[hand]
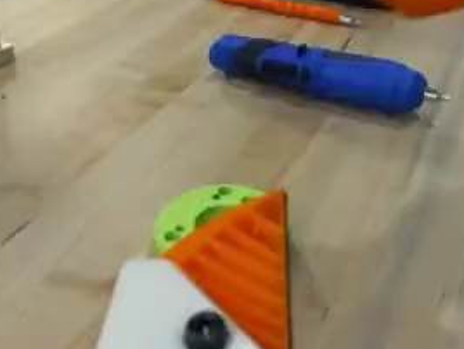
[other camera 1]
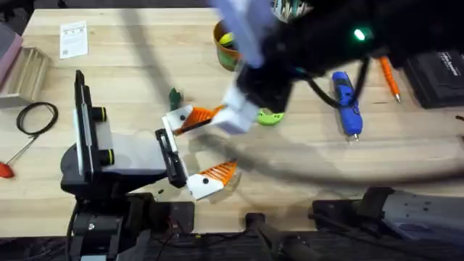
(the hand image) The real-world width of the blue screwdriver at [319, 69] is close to 4.6 cm.
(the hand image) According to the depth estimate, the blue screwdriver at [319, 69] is 56.2 cm from the camera.
